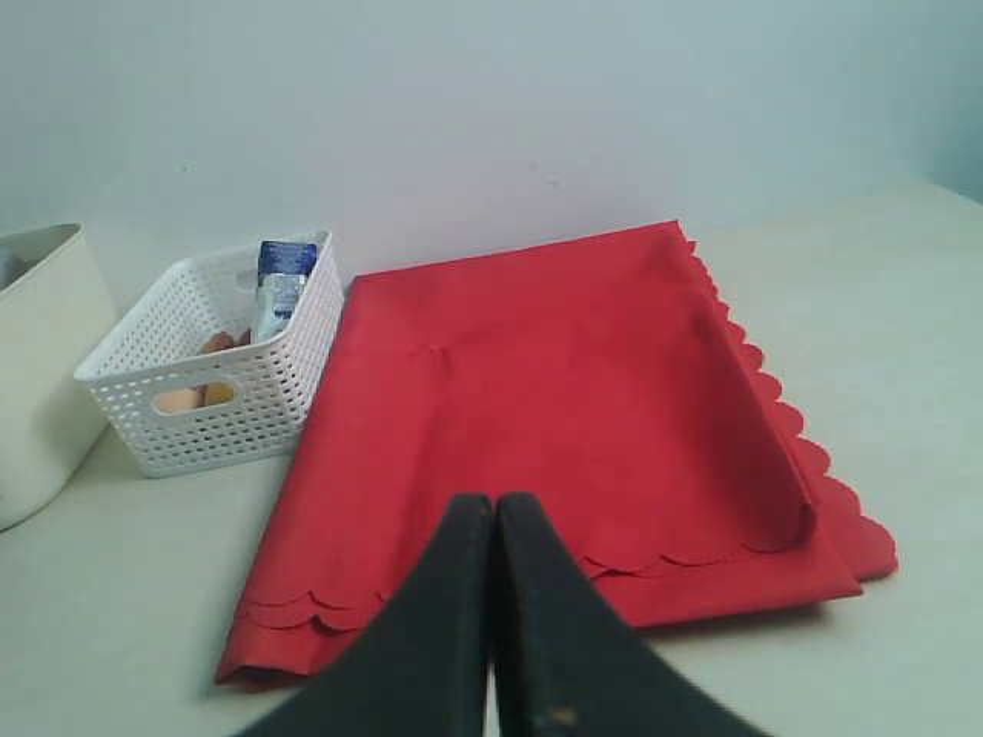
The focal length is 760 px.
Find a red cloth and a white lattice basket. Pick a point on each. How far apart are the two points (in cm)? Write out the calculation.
Red cloth: pixel (581, 372), depth ≈ 52.3 cm
White lattice basket: pixel (203, 298), depth ≈ 68.5 cm
Gap in the image plane ≈ 32.6 cm
Depth gap = 68.5 - 52.3 = 16.2 cm
Total distance = sqrt(gap in the image plane^2 + depth gap^2) = sqrt(32.6^2 + 16.2^2) = 36.4 cm
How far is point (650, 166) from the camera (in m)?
0.68
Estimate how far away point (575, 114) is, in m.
0.65
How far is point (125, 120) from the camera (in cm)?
61.9
